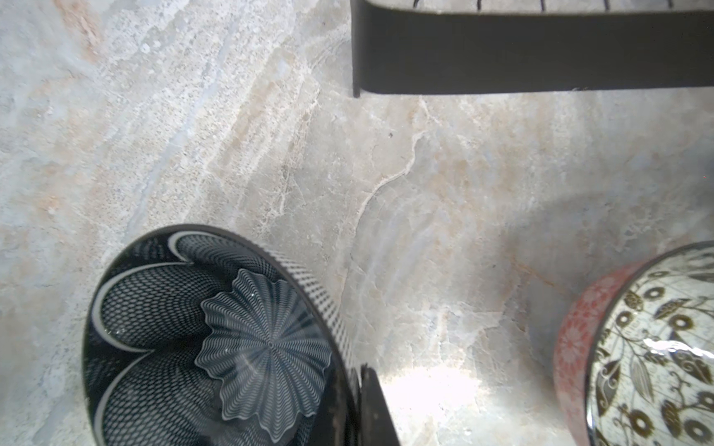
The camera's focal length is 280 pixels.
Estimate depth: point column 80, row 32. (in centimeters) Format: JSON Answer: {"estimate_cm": 17.1}
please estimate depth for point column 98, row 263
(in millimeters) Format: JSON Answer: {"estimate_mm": 160}
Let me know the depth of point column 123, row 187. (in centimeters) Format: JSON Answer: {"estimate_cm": 16.4}
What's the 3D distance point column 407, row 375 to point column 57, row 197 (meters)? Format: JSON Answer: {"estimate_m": 0.228}
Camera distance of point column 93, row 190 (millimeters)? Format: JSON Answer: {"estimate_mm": 163}
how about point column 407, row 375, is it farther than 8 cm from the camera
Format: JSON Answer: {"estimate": true}
